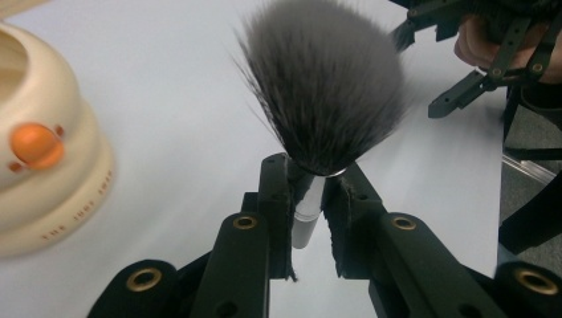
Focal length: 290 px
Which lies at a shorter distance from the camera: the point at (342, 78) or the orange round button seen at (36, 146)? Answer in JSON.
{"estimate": "point at (342, 78)"}
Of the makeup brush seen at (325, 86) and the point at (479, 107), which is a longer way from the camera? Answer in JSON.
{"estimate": "point at (479, 107)"}
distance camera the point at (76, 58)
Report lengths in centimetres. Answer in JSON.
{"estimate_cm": 26.8}
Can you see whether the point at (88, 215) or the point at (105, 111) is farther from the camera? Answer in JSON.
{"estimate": "point at (105, 111)"}
